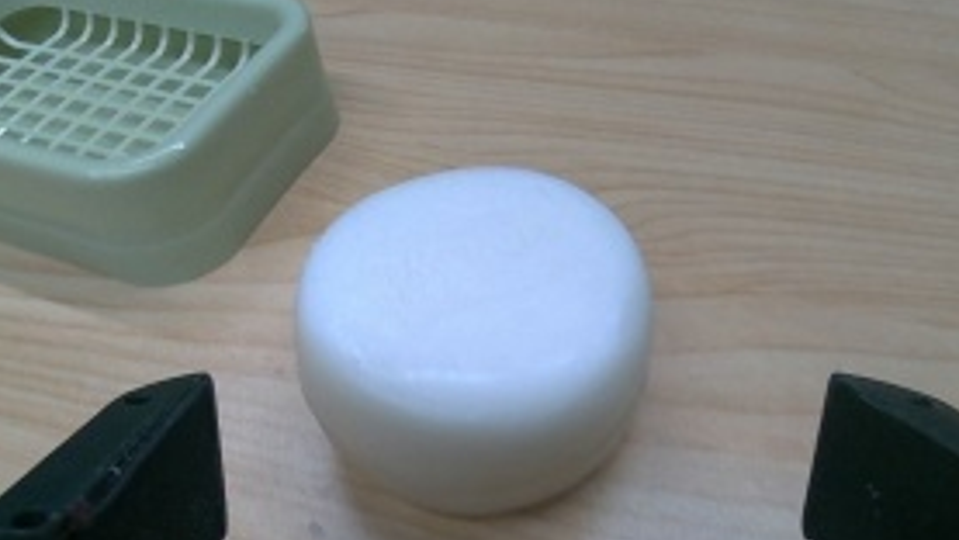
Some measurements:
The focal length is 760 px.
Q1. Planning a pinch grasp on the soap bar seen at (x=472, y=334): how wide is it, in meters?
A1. 0.060 meters wide.

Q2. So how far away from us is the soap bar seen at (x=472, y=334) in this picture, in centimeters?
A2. Maybe 12.5 centimeters.

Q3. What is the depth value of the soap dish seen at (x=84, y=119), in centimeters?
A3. It's about 20.5 centimeters away.

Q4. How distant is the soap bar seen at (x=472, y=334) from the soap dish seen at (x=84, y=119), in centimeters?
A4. ~14.6 centimeters

